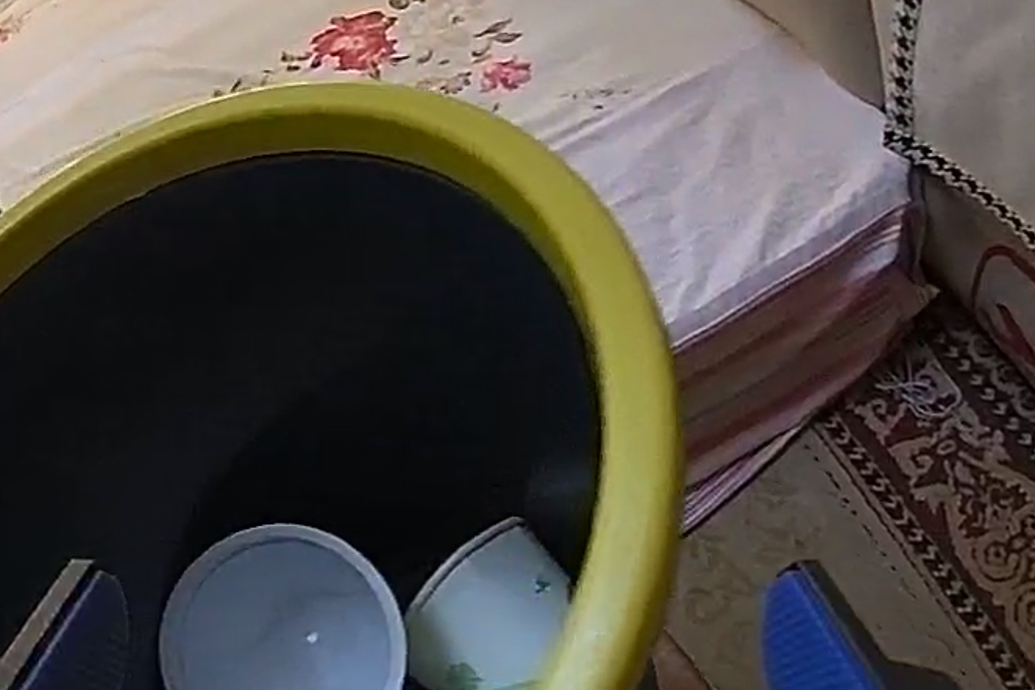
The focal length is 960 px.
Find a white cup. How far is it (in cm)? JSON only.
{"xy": [490, 612], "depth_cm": 35.1}
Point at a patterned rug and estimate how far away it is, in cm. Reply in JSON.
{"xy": [984, 514], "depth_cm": 75.1}
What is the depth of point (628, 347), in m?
0.169
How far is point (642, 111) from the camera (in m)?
0.906
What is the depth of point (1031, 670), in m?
0.657
